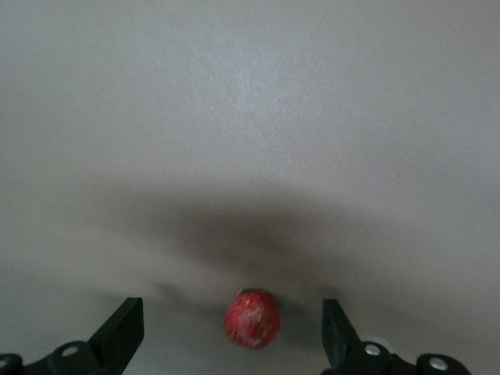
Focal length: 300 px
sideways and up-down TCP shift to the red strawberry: Right 0.01 m, then down 0.01 m
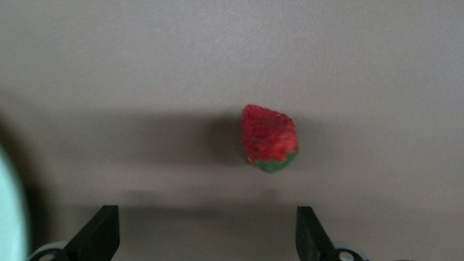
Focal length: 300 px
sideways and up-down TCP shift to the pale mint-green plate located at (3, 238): Left 0.12 m, then down 0.02 m
